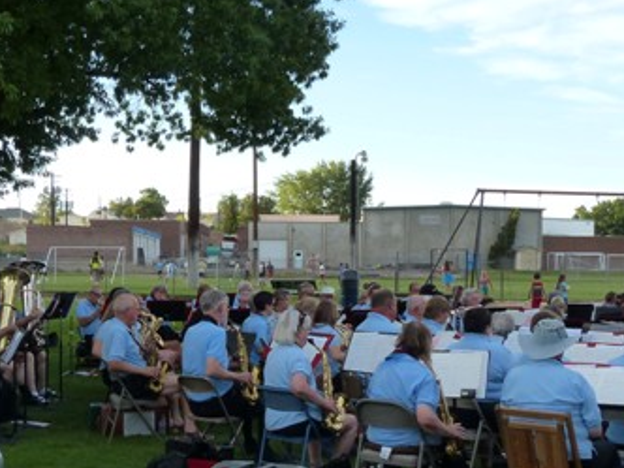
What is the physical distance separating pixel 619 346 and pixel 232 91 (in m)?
10.3

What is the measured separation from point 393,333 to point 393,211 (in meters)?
51.7

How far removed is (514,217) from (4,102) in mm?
57106

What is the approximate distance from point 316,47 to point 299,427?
13.5 metres

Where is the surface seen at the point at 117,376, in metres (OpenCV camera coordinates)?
(-1.82, 1.34, 10.57)

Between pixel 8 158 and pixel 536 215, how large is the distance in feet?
191

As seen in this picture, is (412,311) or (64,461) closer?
(64,461)

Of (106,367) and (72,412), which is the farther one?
(72,412)

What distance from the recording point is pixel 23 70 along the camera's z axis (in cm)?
1597

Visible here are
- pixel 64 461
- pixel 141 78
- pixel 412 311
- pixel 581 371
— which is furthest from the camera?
pixel 141 78

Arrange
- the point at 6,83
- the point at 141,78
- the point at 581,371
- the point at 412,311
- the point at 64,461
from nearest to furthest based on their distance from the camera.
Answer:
the point at 581,371
the point at 64,461
the point at 412,311
the point at 6,83
the point at 141,78

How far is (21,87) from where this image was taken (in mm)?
16359

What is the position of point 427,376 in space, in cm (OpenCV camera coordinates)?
(78, 97, 780)

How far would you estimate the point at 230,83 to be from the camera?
18.2 m

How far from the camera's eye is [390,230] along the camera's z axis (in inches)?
2500

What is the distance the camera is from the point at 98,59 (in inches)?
709

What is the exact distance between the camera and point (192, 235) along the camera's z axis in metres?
31.6

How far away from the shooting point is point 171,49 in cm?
1657

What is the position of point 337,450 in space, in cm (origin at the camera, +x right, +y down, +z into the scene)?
(19, 164, 862)

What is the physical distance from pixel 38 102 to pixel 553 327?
507 inches

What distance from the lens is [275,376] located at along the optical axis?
8415 mm

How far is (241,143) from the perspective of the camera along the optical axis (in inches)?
870

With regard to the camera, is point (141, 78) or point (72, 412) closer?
point (72, 412)
